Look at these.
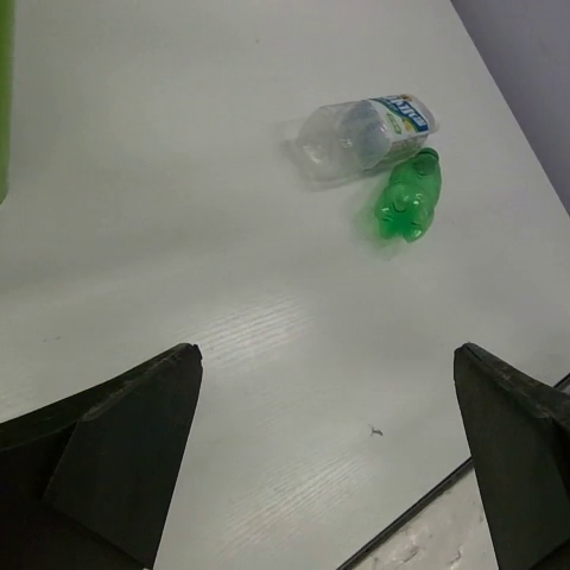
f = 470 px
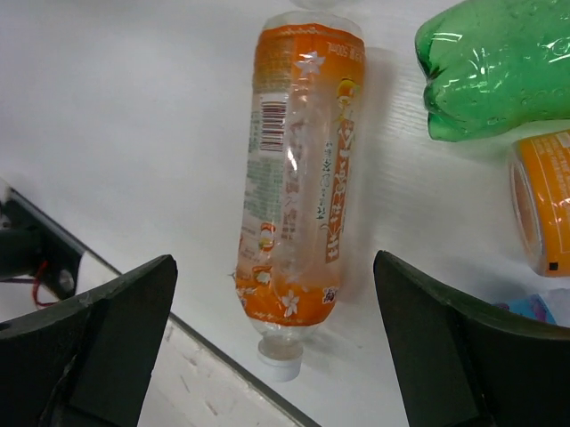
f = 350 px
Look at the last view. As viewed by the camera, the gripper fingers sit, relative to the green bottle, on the left.
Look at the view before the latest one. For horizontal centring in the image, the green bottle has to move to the left.
